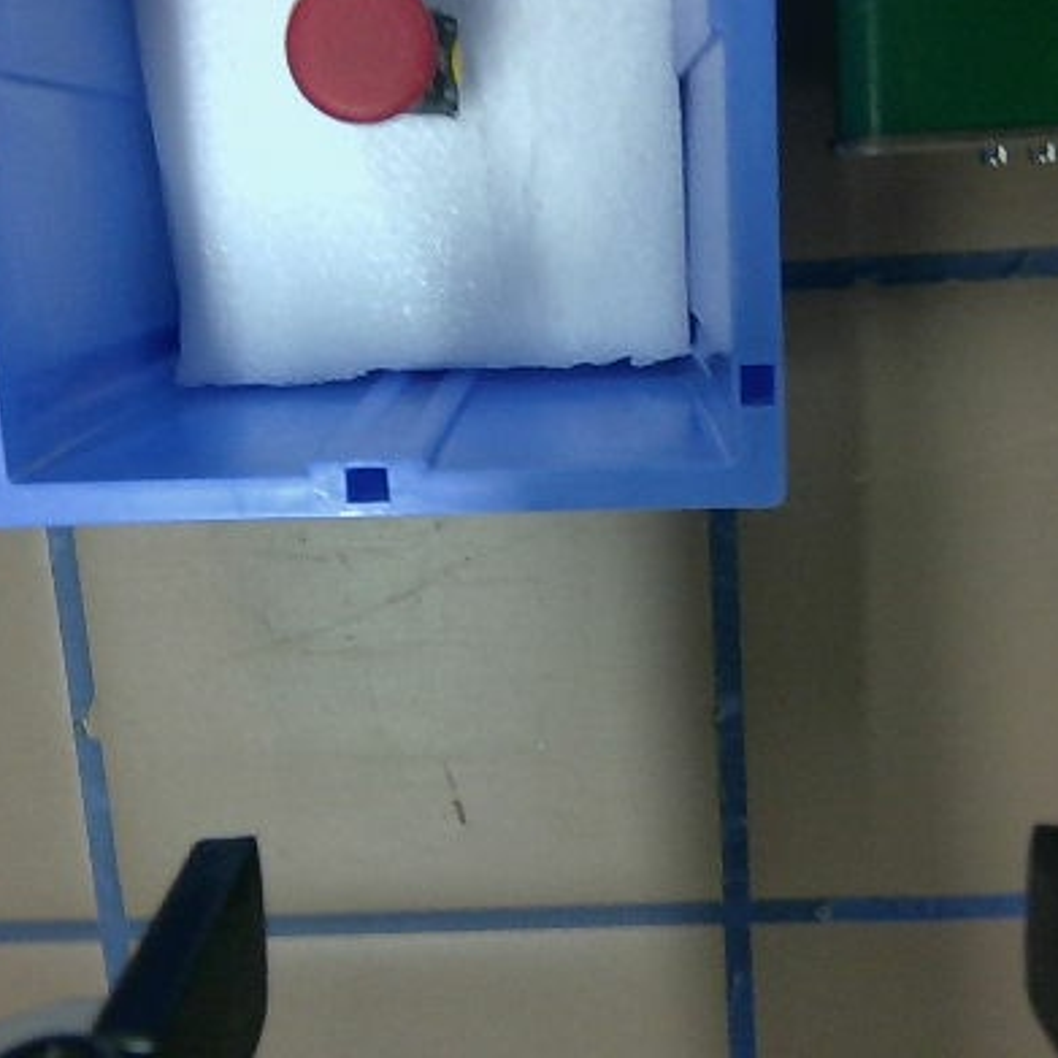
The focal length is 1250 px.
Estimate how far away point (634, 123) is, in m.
0.389
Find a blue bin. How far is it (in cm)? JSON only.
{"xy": [77, 423], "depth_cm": 34.7}
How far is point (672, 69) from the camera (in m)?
0.386
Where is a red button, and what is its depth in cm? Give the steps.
Pixel: (358, 41)
Opposite edges: (288, 43), (437, 43)
Apparent size = 437 − 288 = 149 px
Actual size ≈ 3.7 cm
Depth = focal length × actual size ÷ apparent size = 1250 × 3.7 ÷ 149 = 31.0 cm
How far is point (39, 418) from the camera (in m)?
0.326
